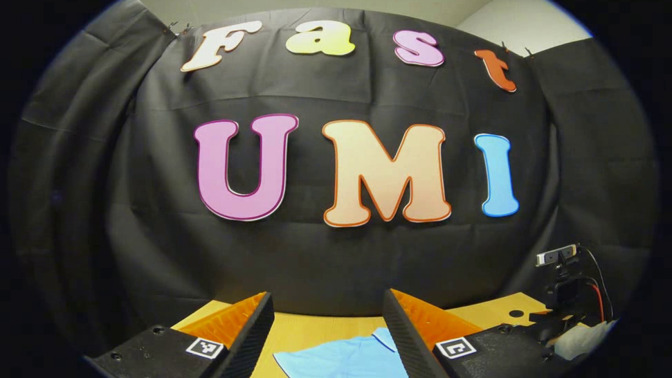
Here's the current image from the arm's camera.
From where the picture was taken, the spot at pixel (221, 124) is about 55 cm away.
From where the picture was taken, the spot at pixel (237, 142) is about 56 cm away.
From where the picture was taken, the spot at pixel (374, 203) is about 54 cm away.
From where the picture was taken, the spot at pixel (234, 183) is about 55 cm away.
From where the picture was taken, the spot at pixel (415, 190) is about 54 cm away.
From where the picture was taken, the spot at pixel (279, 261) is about 54 cm away.
